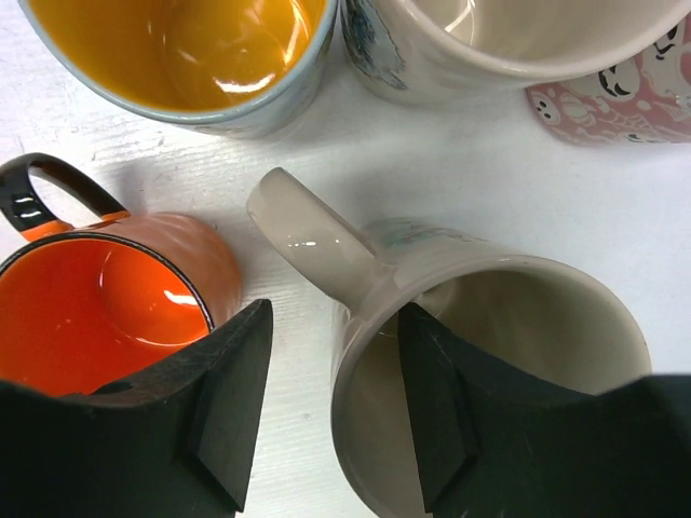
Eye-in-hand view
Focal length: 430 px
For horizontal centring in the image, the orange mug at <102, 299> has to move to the right.
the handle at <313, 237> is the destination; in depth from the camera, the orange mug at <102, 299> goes closer
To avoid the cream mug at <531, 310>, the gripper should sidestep left.
